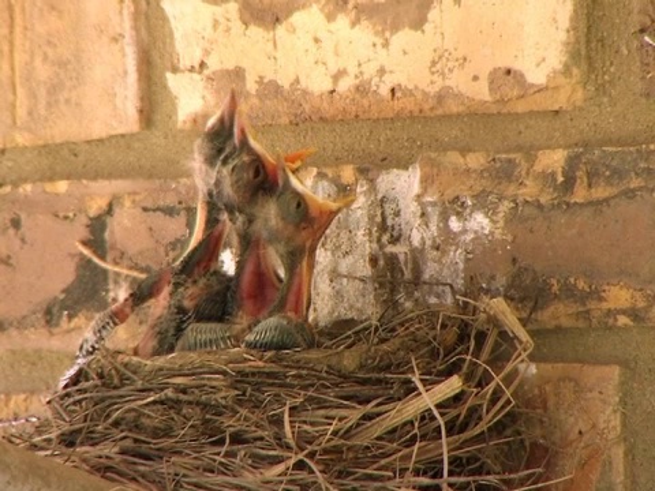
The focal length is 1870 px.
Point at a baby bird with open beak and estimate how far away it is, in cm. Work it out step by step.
Location: (225, 203)
Opposite edges: (187, 345), (234, 97)
Apparent size = √((234 − 187)² + (345 − 97)²) = 252 px
True size ≈ 7.9 cm
Depth = focal length × true size / apparent size = 1870 × 7.9 / 252 = 58.6 cm
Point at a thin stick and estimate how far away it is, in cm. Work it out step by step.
Location: (108, 265)
Opposite edges: (75, 244), (142, 278)
Apparent size = √((142 − 75)² + (278 − 244)²) = 75 px
True size ≈ 2.7 cm
Depth = focal length × true size / apparent size = 1870 × 2.7 / 75 = 67.3 cm
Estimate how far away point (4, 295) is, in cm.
69.6
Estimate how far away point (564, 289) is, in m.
0.60
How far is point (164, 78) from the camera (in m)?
0.68
